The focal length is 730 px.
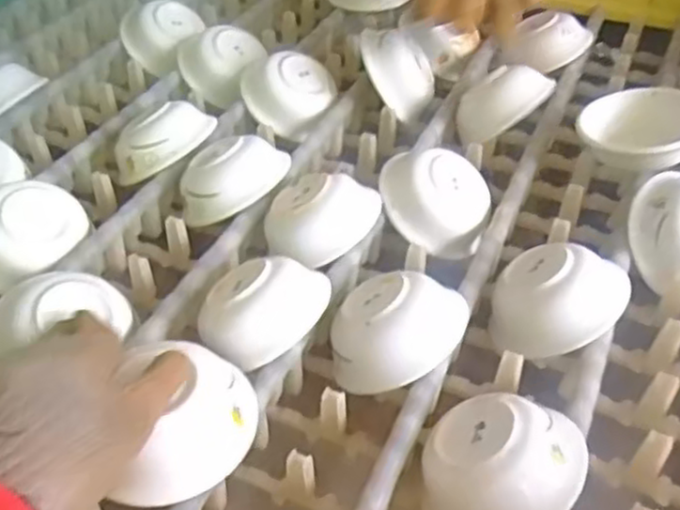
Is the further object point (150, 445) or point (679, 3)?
point (679, 3)

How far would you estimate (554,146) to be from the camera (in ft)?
2.64

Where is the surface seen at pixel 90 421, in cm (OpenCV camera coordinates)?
(-12.6, 8.4, 37.2)

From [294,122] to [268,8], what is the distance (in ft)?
0.91

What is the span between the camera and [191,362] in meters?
0.46

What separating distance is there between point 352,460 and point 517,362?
13.7 cm

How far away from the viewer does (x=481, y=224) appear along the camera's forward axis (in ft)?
2.16

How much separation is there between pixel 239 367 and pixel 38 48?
0.60 metres

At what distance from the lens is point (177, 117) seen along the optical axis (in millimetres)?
723

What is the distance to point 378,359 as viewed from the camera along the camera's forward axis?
1.724 ft

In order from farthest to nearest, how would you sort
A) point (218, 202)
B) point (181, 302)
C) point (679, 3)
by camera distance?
point (679, 3) → point (218, 202) → point (181, 302)

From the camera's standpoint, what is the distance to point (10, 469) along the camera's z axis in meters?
0.33

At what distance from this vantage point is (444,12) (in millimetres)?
701

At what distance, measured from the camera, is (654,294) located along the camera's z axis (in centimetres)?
60.6

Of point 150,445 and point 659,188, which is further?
point 659,188

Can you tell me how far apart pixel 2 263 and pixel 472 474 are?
0.41 meters

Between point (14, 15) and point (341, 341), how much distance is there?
744mm

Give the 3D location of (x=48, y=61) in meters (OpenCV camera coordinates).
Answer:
(-0.349, -0.231, 0.875)

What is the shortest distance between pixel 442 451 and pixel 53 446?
0.23 meters

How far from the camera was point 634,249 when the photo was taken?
607 millimetres

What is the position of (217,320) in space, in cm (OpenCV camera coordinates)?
(-9.2, 4.9, 55.3)

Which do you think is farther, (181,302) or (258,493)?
(181,302)

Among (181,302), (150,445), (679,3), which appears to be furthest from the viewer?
(679,3)
